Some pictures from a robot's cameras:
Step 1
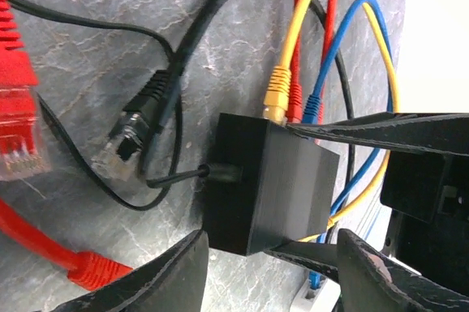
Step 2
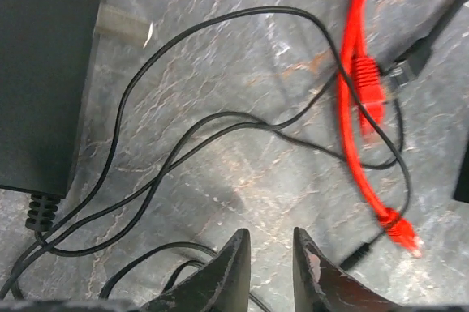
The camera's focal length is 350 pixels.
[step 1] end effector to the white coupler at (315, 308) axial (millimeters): 56
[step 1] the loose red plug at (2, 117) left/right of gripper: left
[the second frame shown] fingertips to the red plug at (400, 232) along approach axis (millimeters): 37
